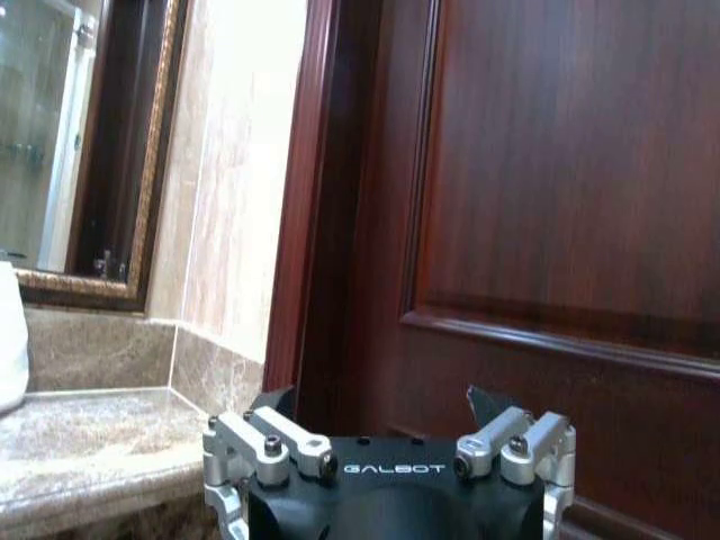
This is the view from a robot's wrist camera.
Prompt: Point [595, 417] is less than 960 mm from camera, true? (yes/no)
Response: yes

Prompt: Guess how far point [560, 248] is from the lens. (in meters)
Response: 0.453 m

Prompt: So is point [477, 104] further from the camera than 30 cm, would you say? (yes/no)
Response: yes

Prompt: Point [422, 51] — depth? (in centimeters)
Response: 62.5 cm

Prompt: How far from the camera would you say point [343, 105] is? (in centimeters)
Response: 64.4 cm

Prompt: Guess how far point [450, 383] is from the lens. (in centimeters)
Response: 52.3 cm

